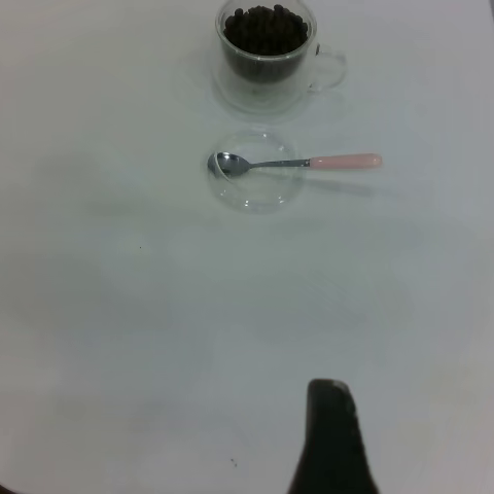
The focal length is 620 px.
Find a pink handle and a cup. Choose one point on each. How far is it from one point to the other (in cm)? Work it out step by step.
Pink handle: at (348, 162), depth ≈ 52.7 cm
Cup: at (256, 82), depth ≈ 57.2 cm
Offset across the image ≈ 10.9 cm
Depth offset = 57.2 − 52.7 = 4.5 cm
Total distance = √(offset across the image² + depth offset²) = √(10.9² + 4.5²) = 11.8 cm
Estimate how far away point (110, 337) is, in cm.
47.7
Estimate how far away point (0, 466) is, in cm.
43.0
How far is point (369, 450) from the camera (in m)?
0.447
